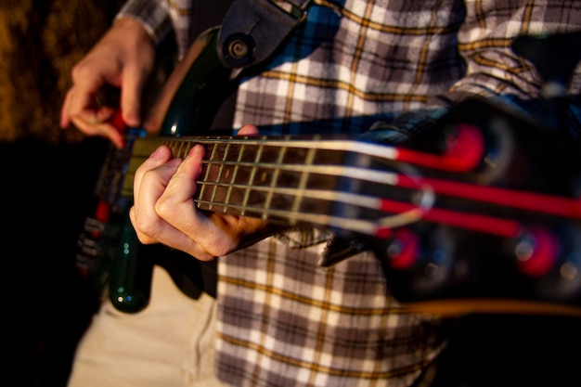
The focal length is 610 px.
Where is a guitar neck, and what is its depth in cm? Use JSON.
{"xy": [293, 181], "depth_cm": 55.6}
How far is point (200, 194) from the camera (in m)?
0.66
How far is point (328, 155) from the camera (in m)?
0.54
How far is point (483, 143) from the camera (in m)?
0.48
